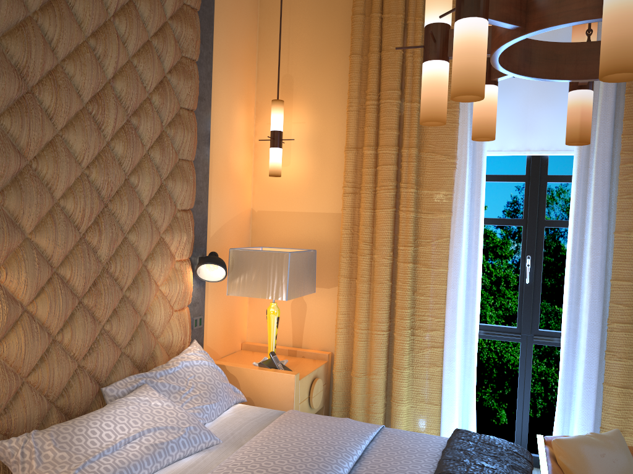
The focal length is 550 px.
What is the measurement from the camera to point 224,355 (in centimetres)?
390

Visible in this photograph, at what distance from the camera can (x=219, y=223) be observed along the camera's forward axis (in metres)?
3.73

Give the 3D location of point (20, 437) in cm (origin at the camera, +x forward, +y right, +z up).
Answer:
(211, -114, -73)

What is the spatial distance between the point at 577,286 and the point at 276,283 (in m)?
1.83

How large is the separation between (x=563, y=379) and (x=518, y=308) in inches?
22.5

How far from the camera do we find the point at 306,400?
3.51 meters

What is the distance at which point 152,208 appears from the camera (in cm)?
292

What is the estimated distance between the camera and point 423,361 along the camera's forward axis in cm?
360

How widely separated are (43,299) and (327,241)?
2.09 metres

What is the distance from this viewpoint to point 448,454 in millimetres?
2436

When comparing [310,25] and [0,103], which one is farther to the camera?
[310,25]

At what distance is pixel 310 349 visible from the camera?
4.03 meters

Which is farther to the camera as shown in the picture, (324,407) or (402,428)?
(324,407)

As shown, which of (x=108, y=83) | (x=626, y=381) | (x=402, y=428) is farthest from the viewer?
(x=402, y=428)

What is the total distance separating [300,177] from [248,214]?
0.49 metres

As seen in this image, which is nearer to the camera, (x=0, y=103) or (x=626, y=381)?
(x=0, y=103)

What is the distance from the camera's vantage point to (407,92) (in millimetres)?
3530

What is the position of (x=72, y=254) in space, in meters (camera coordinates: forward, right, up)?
(2.42, -1.08, -0.03)

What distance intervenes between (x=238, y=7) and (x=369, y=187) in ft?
5.17

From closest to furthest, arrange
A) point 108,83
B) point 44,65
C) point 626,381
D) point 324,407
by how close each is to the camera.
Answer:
point 44,65 → point 108,83 → point 626,381 → point 324,407

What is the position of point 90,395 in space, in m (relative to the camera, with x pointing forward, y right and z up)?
(2.54, -1.05, -0.68)

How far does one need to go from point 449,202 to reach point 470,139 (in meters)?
0.42

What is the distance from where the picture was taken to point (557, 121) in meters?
3.61
